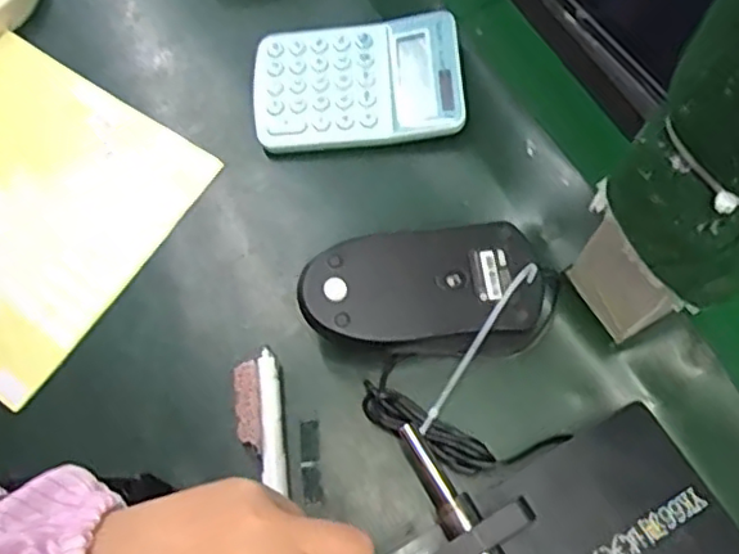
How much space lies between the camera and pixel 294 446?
0.357m

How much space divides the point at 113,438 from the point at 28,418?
4.5 cm

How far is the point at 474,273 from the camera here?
0.349m

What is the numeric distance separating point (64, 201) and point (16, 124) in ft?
0.229

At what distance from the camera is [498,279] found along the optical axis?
1.147ft

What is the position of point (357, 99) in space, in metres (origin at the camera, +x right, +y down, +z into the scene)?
(-0.007, -0.100, 0.408)

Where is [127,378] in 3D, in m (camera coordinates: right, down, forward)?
(-0.119, 0.050, 0.365)

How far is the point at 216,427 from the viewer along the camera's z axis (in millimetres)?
358

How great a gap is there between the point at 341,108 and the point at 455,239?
108 mm

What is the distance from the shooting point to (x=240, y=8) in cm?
46.2

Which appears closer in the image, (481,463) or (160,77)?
(481,463)

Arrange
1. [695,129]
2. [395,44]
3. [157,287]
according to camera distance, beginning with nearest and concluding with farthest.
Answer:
[695,129] → [157,287] → [395,44]

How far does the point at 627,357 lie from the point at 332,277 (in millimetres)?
146

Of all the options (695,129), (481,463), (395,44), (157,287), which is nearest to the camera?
(695,129)

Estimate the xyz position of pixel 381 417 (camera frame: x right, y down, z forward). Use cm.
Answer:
(0.5, 6.4, 34.7)

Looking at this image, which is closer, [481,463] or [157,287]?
[481,463]

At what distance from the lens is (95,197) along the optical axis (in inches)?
15.47

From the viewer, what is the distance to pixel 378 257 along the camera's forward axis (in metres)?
0.350

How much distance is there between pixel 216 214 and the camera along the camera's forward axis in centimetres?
40.1

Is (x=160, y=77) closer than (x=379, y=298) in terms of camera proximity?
No

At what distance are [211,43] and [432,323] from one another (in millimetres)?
238

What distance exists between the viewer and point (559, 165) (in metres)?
0.397
